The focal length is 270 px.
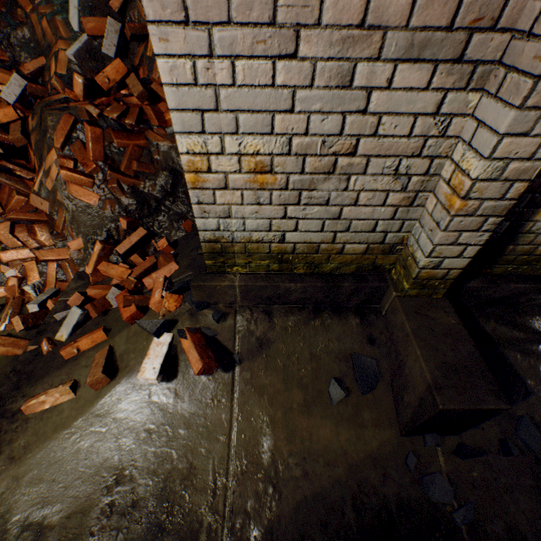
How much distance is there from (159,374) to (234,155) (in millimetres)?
1373

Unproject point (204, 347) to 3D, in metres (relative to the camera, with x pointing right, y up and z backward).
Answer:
(-0.42, -0.49, -1.72)

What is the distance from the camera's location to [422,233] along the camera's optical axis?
153cm

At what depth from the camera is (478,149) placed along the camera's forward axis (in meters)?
1.13

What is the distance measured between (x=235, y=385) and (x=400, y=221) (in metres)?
1.47

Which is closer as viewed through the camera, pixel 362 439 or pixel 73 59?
pixel 362 439

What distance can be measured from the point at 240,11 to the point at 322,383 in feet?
6.32

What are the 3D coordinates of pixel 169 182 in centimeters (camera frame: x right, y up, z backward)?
(-99, 87, -265)

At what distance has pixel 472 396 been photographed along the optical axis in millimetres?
1340

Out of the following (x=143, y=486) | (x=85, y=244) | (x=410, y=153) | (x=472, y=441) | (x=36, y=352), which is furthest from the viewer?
(x=85, y=244)

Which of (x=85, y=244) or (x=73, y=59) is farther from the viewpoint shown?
(x=73, y=59)

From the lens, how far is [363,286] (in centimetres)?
185

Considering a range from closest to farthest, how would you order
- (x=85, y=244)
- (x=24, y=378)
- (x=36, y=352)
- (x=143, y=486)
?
1. (x=143, y=486)
2. (x=24, y=378)
3. (x=36, y=352)
4. (x=85, y=244)

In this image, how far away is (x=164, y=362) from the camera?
1.76 m

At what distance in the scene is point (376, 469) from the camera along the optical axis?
1.59 m

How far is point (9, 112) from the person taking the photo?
2.78 meters

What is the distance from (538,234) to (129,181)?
3.21 metres

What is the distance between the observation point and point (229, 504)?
4.86 ft

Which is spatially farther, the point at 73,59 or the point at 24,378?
the point at 73,59

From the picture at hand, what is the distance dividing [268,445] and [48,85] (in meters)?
4.06

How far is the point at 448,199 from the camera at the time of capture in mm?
1313

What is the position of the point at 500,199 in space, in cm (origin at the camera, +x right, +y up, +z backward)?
(105, 33, -123)

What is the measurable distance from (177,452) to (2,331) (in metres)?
1.99
